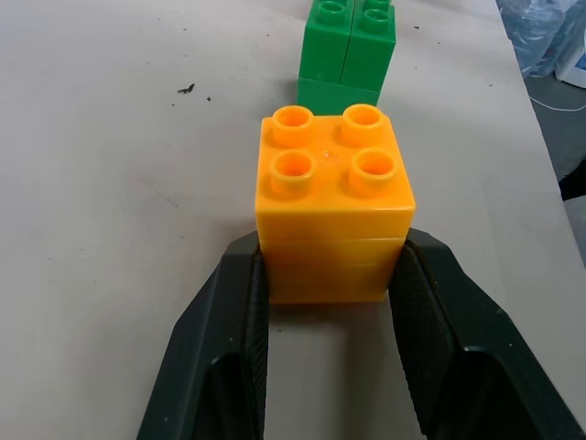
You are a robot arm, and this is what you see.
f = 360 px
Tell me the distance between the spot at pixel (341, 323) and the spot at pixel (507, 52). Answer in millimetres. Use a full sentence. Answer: The Euclidean distance from the spot at pixel (341, 323) to the spot at pixel (507, 52) measures 203 millimetres.
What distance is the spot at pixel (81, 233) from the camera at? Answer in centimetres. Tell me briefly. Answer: The spot at pixel (81, 233) sits 10.4 centimetres from the camera.
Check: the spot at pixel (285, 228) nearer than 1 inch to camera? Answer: Nope.
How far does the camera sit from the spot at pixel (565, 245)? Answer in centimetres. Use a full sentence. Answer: Looking through the camera, the spot at pixel (565, 245) is about 12.1 centimetres away.
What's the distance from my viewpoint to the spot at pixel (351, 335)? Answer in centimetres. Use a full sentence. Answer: Relative to the camera, the spot at pixel (351, 335) sits at a depth of 9.1 centimetres.
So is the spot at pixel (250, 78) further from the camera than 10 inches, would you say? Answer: Nope.
